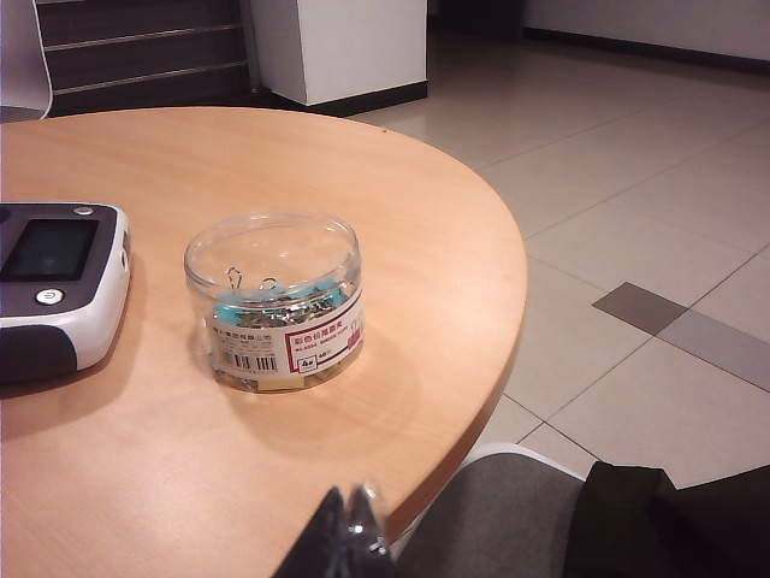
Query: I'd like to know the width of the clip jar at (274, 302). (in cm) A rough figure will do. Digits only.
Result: 9
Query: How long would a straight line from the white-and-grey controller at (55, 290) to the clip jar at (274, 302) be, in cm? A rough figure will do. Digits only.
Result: 14
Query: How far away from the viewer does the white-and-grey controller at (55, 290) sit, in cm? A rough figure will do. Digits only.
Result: 31
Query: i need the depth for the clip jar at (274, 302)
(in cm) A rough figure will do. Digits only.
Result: 28
